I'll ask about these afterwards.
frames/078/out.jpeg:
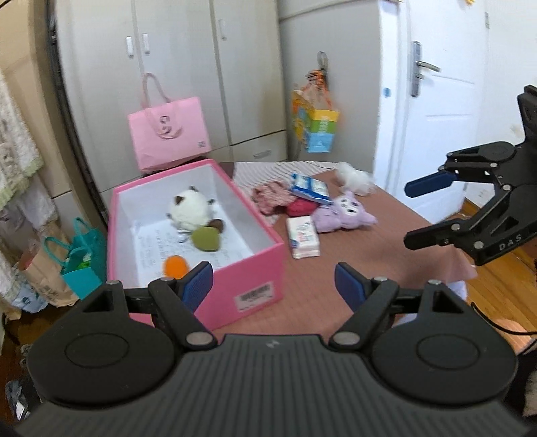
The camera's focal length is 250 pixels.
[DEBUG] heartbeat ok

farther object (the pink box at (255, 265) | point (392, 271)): point (392, 271)
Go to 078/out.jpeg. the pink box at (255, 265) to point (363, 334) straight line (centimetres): 21
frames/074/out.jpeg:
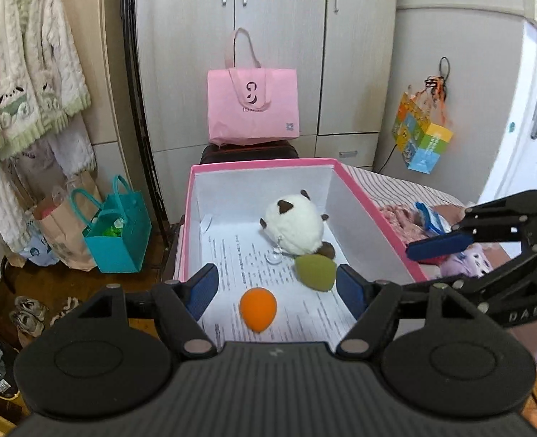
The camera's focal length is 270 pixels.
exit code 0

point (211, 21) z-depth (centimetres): 73
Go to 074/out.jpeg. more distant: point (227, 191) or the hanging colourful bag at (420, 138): hanging colourful bag at (420, 138)
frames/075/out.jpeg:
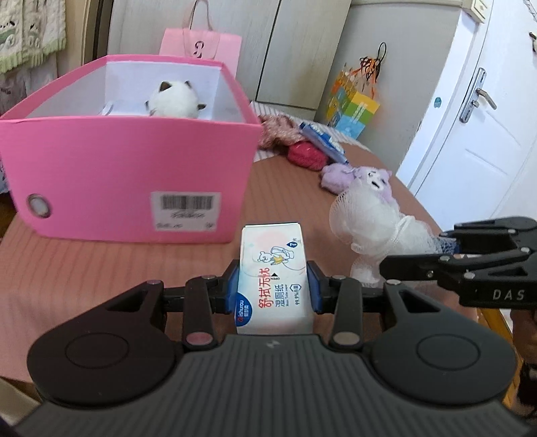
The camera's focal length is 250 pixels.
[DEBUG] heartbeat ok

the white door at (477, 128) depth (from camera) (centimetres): 67
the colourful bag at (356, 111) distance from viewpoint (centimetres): 81
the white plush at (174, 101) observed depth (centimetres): 31
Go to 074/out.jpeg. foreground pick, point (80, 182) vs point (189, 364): point (189, 364)
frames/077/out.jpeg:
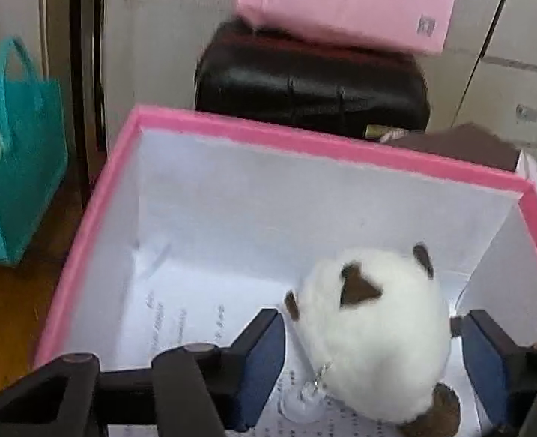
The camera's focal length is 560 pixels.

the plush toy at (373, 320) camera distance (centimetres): 25
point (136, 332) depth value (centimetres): 29
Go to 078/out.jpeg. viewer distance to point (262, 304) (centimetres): 32
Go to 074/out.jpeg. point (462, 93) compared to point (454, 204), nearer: point (454, 204)
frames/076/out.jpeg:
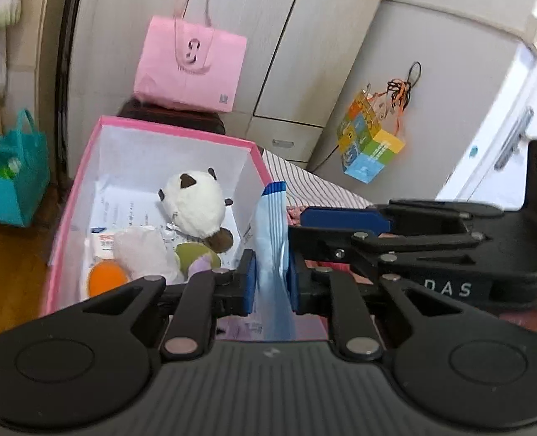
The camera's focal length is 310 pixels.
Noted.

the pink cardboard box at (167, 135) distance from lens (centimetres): 36
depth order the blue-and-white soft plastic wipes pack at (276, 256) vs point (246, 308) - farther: blue-and-white soft plastic wipes pack at (276, 256)
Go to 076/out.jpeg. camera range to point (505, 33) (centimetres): 52
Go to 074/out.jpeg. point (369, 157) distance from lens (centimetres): 127
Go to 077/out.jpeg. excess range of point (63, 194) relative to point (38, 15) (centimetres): 16
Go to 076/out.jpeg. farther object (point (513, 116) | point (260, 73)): point (260, 73)
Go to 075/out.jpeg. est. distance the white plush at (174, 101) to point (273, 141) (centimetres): 16
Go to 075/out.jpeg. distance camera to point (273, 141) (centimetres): 37
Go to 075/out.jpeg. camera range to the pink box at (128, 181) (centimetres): 15
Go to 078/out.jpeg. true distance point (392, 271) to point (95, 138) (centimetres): 115
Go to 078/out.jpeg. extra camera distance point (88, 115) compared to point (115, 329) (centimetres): 74
